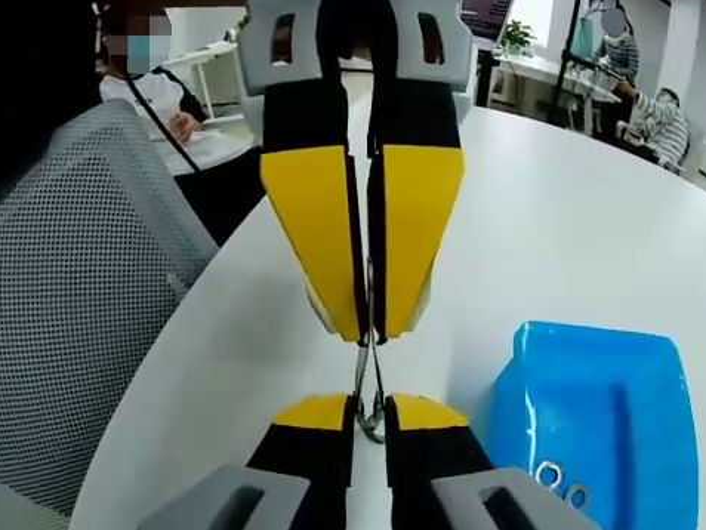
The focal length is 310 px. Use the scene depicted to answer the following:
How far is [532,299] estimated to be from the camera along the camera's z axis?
0.207 meters

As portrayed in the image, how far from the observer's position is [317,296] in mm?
71

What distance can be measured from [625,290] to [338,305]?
285 mm

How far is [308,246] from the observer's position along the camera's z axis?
0.069 metres

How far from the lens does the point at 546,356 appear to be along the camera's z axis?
0.455 ft

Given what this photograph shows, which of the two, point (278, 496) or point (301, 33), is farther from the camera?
point (301, 33)

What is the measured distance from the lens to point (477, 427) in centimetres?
14.6

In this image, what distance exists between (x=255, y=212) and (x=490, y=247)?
21.5 cm

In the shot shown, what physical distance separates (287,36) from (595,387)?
242mm

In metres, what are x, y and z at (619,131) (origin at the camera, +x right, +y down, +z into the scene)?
(1.818, -0.917, 1.413)

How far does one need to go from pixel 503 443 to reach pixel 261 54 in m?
0.183

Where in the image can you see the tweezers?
(367, 370)

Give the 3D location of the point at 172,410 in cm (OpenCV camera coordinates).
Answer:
(-10.9, 8.7, 15.0)

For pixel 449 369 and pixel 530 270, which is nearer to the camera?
pixel 449 369

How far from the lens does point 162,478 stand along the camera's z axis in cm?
11.9

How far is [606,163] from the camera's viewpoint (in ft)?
1.330

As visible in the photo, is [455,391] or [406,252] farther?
[455,391]

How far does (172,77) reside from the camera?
705 millimetres
